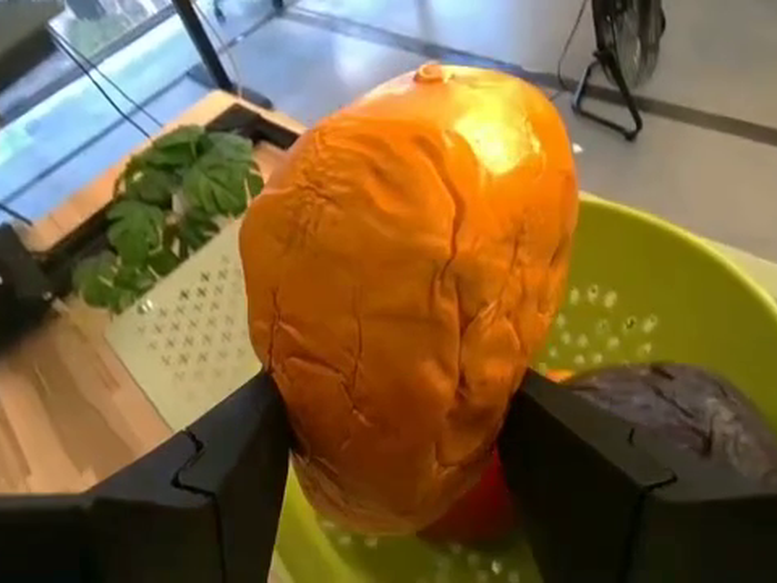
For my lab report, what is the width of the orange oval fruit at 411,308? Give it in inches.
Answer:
2.1in
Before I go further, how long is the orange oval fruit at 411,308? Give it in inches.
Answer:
3.3in
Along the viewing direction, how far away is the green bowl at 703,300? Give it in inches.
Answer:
6.1in
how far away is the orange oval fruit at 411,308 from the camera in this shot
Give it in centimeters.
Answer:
7.5cm
